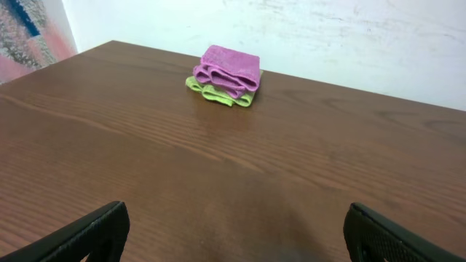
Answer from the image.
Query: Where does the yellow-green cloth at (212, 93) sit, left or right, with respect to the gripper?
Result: Left
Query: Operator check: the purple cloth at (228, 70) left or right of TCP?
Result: Left
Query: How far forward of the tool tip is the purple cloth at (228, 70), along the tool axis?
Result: 14.0 in
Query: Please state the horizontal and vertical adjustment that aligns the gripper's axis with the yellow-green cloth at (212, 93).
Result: 1.6 in to the left, then 2.3 in down
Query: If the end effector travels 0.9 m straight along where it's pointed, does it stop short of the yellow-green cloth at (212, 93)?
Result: No
